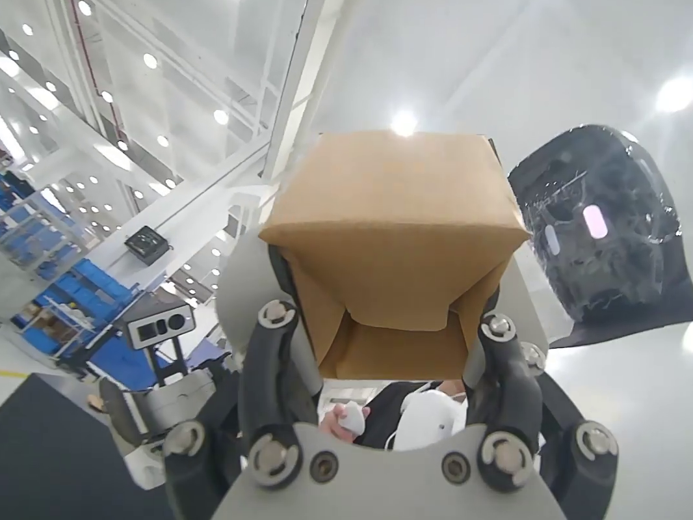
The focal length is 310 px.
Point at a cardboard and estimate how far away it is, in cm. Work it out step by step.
Position in the image: (396, 237)
Endpoints: (283, 255), (511, 255)
Span in the image = 511 - 283 = 228 px
Actual span ≈ 7.3 cm
Distance from the camera = focal length * actual span / span in the image = 310 * 7.3 / 228 = 9.9 cm
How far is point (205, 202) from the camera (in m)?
5.65
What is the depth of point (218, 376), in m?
0.31
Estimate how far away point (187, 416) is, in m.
0.28
